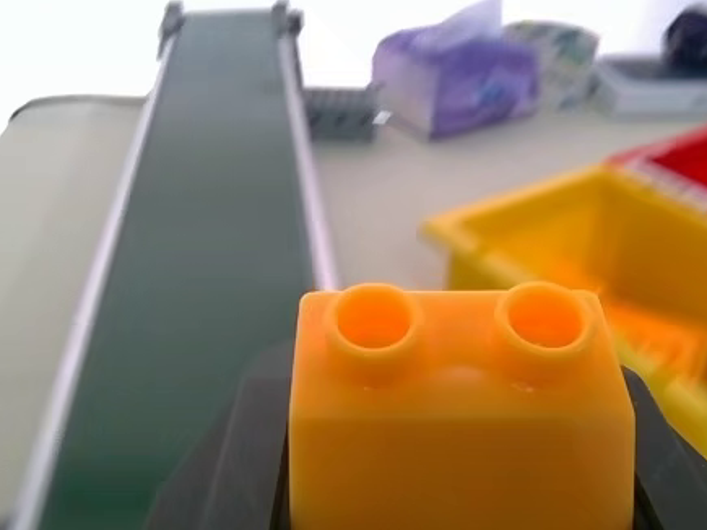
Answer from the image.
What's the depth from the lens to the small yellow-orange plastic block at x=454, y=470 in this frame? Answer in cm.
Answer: The depth is 6.0 cm.
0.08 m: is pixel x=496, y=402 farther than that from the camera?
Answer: no
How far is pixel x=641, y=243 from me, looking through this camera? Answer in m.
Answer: It's 0.312 m away.
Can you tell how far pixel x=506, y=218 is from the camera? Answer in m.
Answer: Looks like 0.291 m.
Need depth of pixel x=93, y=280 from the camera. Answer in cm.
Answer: That's 24.9 cm.
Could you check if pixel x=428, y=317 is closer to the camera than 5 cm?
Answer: no
